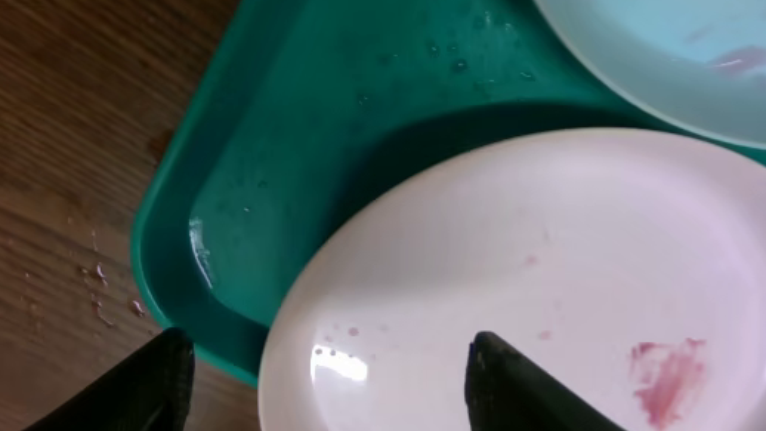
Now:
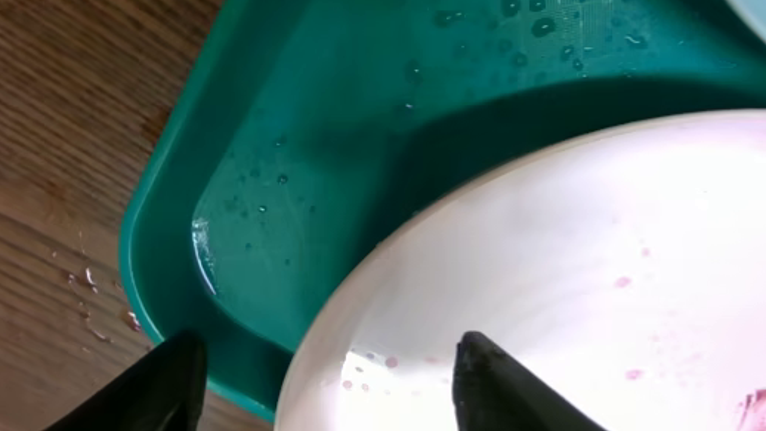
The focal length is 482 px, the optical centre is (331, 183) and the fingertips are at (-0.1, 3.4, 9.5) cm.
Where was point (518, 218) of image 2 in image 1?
[446, 209]
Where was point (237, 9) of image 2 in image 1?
[228, 50]
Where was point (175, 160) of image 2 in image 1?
[176, 171]
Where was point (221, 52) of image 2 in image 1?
[215, 83]
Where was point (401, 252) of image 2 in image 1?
[355, 236]
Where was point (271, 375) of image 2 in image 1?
[253, 346]
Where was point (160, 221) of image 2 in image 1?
[163, 222]
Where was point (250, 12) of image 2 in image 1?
[235, 56]
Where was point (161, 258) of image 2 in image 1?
[164, 252]
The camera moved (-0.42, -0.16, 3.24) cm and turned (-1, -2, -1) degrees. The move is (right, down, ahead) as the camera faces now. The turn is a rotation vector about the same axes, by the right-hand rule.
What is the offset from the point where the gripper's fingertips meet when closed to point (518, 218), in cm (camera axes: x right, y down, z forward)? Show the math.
Same point in image 1: (446, 209)
Lens distortion: small
Without the rotation = (446, 209) rotated by (1, 2, 1) degrees = (463, 203)
Shift in x = 463 - 518 = -55 px
Pixels from centre = 463 - 331 = 132 px
Depth = (focal length * move right - pixels from centre * move ahead) / shift = (482 * (-0.42) - 132 * 3.24) / (-55) = (-202.44 - 427.68) / (-55) = -630.12 / (-55) = 11.5 cm
Right of the camera = (x - centre x) * depth / focal length = (518 - 331) * 11.5 / 482 = 4.5 cm
Down from the camera = (y - centre y) * depth / focal length = (218 - 183) * 11.5 / 482 = 0.8 cm
Offset = (right, down, depth) - fingertips = (4.5, 0.8, 11.5) - (-0.1, 3.4, 9.5) = (4.6, -2.6, 2.0) cm
Would the fingertips close on that exact spot? no
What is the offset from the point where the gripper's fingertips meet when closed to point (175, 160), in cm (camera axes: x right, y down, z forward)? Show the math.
Same point in image 1: (176, 171)
Lens distortion: small
Without the rotation = (176, 171) rotated by (1, 2, 1) degrees = (195, 160)
Shift in x = 195 - 175 = 20 px
Pixels from centre = 195 - 331 = -136 px
Depth = (focal length * move right - pixels from centre * move ahead) / shift = (482 * (-0.42) - (-136) * 3.24) / 20 = (-202.44 - (-440.64)) / 20 = 238.2 / 20 = 11.9 cm
Right of the camera = (x - centre x) * depth / focal length = (175 - 331) * 11.9 / 482 = -3.9 cm
Down from the camera = (y - centre y) * depth / focal length = (160 - 183) * 11.9 / 482 = -0.6 cm
Offset = (right, down, depth) - fingertips = (-3.9, -0.6, 11.9) - (-0.1, 3.4, 9.5) = (-3.8, -4.0, 2.4) cm
Would the fingertips close on that exact spot? no
